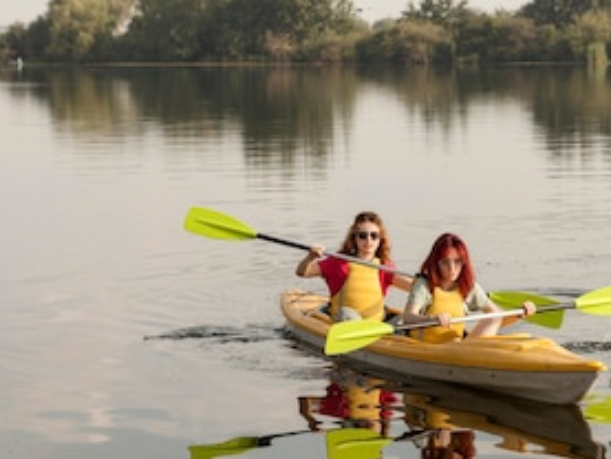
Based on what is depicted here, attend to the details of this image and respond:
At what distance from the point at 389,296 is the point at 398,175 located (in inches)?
547

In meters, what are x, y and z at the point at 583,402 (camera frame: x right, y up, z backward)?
(2.22, -1.38, -12.15)

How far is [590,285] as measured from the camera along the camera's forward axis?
1794 centimetres

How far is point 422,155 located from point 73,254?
54.6ft

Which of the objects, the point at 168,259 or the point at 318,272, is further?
the point at 168,259

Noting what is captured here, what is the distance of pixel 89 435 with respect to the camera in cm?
1146

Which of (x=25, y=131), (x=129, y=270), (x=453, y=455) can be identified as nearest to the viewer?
(x=453, y=455)

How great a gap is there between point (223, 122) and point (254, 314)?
32.4 metres

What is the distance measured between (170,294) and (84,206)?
9.18 meters

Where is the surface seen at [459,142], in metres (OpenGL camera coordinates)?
(4.02, 2.27, -39.82)

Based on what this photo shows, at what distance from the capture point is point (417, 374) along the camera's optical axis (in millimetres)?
13087

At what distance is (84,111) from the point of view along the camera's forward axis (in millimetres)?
59333

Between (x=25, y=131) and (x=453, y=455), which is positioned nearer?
(x=453, y=455)

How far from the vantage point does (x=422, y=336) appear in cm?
1331

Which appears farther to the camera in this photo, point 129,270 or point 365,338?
point 129,270

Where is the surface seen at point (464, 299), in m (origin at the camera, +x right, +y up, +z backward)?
(1.41, -0.62, -13.53)

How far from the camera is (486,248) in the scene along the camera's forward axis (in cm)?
2118

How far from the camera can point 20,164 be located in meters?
35.4

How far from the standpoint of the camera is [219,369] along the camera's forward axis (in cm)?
1388

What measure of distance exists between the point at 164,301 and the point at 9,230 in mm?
6836

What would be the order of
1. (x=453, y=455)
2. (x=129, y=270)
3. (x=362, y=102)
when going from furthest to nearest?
(x=362, y=102)
(x=129, y=270)
(x=453, y=455)

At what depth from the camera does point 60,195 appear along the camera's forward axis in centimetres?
2853

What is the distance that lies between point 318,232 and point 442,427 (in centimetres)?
1156
